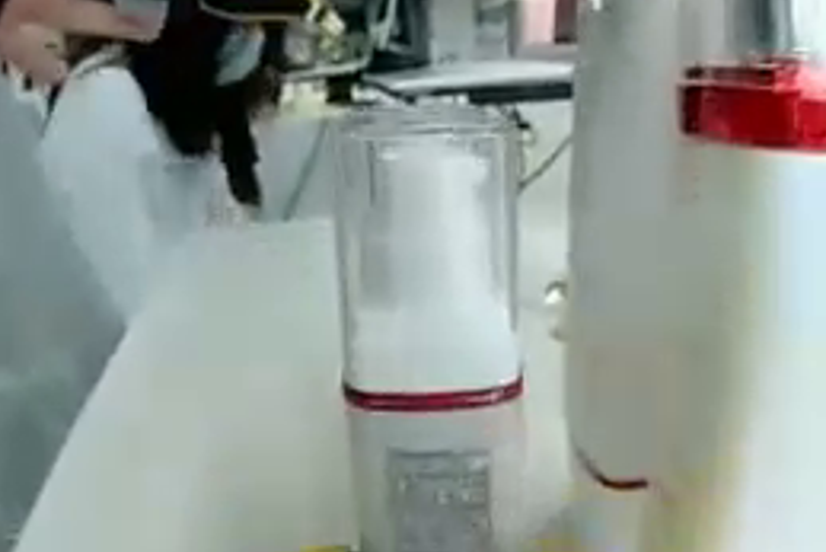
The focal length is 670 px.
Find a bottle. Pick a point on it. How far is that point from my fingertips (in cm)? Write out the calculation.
Where the fingertips would meet: at (500, 520), depth: about 12.8 cm
Bottle: at (425, 173), depth: about 9.0 cm
Ahead = object depth - fingertip depth = 9.0 - 12.8 = -3.8 cm
Right of the fingertips: about -1.4 cm
Down from the fingertips: about -6.5 cm
Total distance = sqrt(ahead^2 + right^2 + down^2) = sqrt((-3.8)^2 + (-1.4)^2 + (-6.5)^2) = 7.7 cm
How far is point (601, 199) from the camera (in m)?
0.14
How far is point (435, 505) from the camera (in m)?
0.10
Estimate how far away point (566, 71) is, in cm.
67.9
